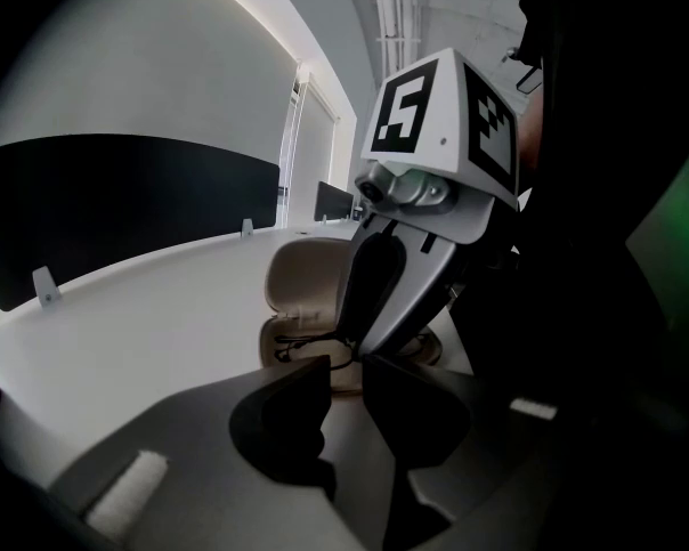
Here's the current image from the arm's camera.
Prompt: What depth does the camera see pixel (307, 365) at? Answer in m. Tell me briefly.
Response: Maybe 0.066 m.

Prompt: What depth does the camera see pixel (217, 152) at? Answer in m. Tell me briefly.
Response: Maybe 0.326 m.

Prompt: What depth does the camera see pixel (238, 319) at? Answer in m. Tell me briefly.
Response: Maybe 0.177 m.

